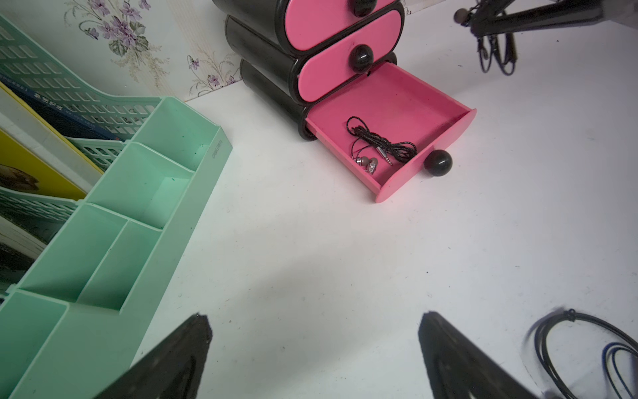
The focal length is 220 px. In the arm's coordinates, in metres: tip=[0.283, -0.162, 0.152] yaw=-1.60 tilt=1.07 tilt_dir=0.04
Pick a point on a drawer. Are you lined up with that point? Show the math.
Drawer: at (309, 76)
Where the gripper would land, going straight down: (332, 342)
Error right in the picture ≈ -0.011 m
Error up in the picture ≈ 0.247 m
Picture right, in the arm's axes = (cos(yaw), sin(yaw)) = (cos(-1.60), sin(-1.60)) = (-0.029, -1.000)
Picture up, in the arm's axes = (-sin(yaw), cos(yaw)) = (1.000, -0.029)
Move = error right × picture right + error up × picture up = -0.011 × (-0.029, -1.000) + 0.247 × (1.000, -0.029) = (0.247, 0.004) m
New position = tip + move = (0.283, -0.162) + (0.247, 0.004) = (0.530, -0.158) m
Length of the move = √(0.247² + 0.004²) = 0.247 m
Lined up (within 0.02 m)? 0.247 ≥ 0.02, so no
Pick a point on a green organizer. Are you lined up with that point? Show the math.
Green organizer: at (78, 309)
Where the gripper would land, going straight down: (332, 342)
Error right in the picture ≈ -0.198 m
Error up in the picture ≈ 0.019 m
Picture right, in the arm's axes = (cos(yaw), sin(yaw)) = (cos(-1.60), sin(-1.60)) = (-0.029, -1.000)
Picture up, in the arm's axes = (-sin(yaw), cos(yaw)) = (1.000, -0.029)
Move = error right × picture right + error up × picture up = -0.198 × (-0.029, -1.000) + 0.019 × (1.000, -0.029) = (0.025, 0.197) m
New position = tip + move = (0.283, -0.162) + (0.025, 0.197) = (0.308, 0.035) m
Length of the move = √(0.025² + 0.197²) = 0.199 m
Lined up (within 0.02 m)? 0.199 ≥ 0.02, so no
